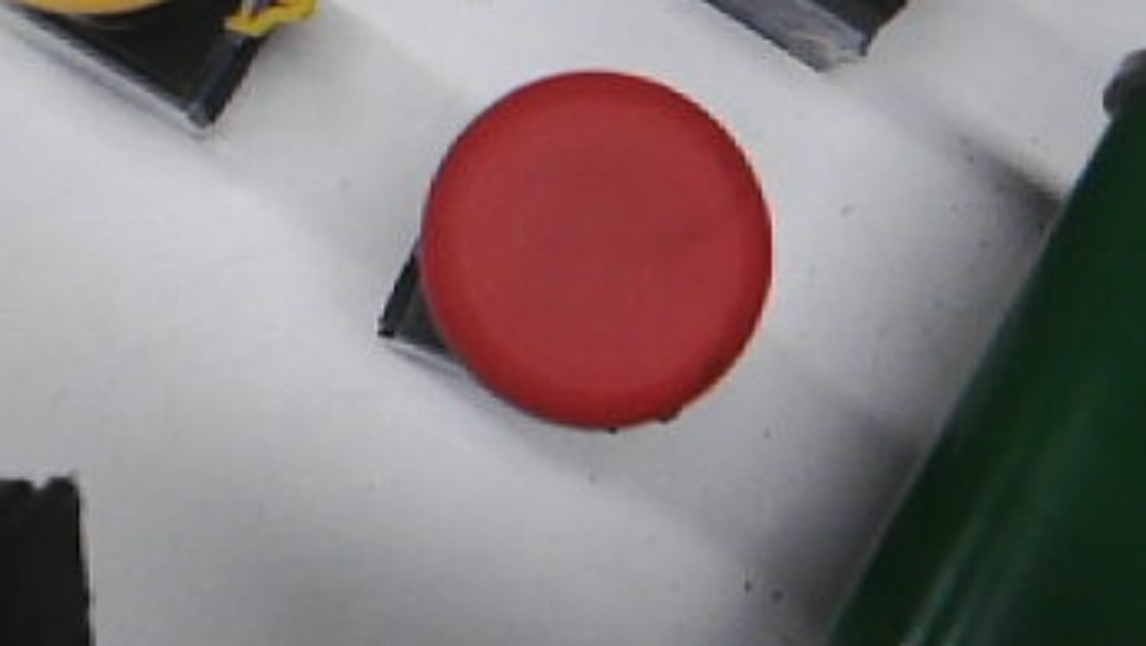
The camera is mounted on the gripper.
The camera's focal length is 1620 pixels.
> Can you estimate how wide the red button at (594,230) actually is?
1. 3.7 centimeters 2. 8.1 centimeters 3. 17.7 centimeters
1
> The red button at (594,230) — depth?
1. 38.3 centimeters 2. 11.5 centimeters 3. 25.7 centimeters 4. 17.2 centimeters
4
